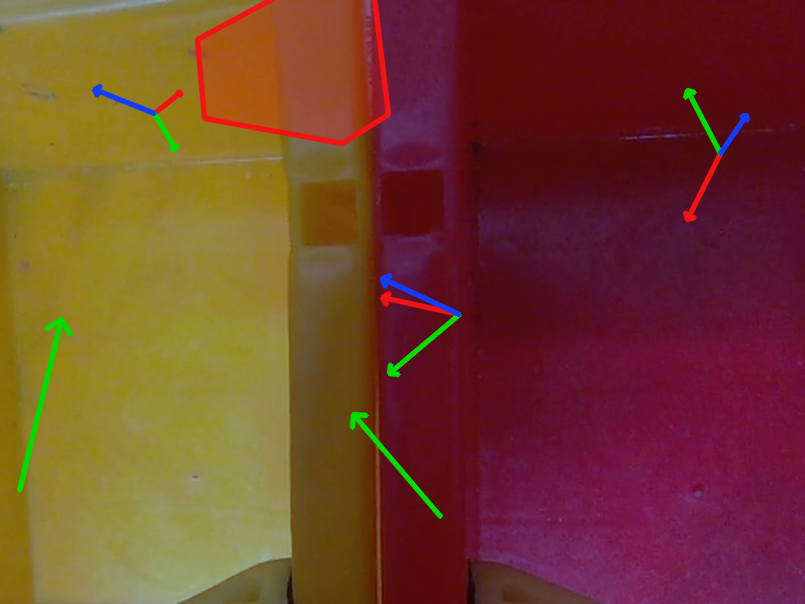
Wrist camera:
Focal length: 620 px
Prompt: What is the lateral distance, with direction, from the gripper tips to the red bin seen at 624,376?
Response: right by 2.3 in

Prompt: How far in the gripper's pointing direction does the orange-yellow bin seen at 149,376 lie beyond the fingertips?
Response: approximately 3.1 in

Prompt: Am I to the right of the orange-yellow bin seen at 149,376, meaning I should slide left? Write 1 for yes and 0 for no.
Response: 1

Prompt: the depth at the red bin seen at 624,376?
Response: approximately 5.7 in

